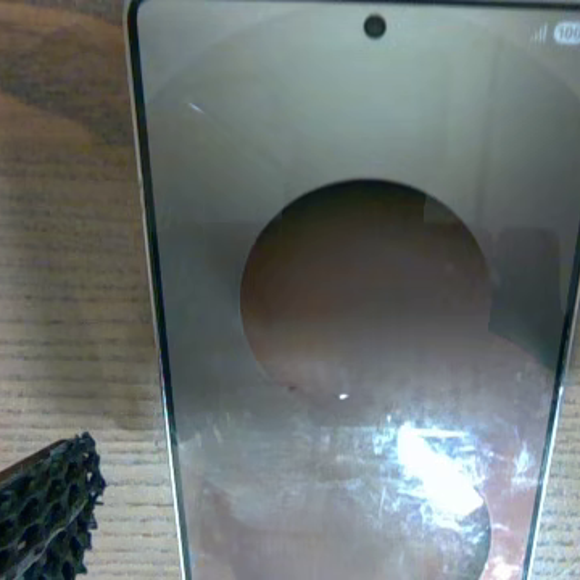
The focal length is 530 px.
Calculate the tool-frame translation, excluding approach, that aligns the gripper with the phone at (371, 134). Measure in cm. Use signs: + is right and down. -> [0.2, -5.7]
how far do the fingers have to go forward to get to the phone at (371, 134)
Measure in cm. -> 1.8
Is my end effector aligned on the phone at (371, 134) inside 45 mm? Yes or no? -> No.
